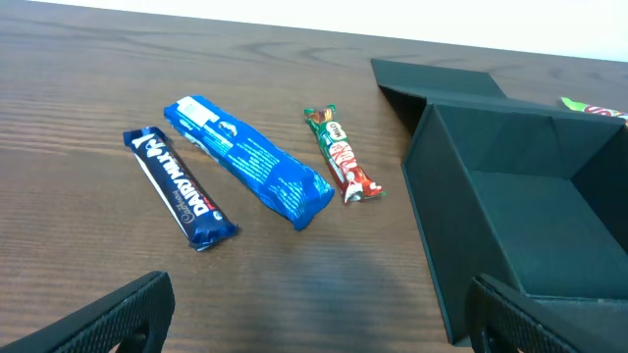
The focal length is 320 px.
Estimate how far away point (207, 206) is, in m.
0.24
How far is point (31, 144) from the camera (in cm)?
29.6
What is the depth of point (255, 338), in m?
0.21
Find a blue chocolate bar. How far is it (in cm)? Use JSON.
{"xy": [290, 187], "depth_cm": 25.6}
